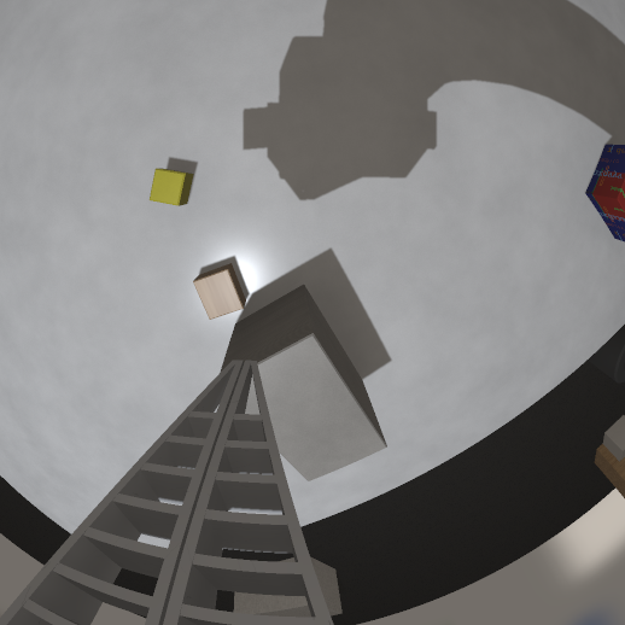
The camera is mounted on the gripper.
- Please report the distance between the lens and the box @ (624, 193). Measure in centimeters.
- Depth: 16.9cm.
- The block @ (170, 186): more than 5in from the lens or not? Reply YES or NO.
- YES.
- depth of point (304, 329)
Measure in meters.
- Roughly 0.159m.
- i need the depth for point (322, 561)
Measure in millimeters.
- Maybe 1769mm.
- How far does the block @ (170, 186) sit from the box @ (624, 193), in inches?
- I get 13.8in.
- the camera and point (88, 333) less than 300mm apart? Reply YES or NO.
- YES.
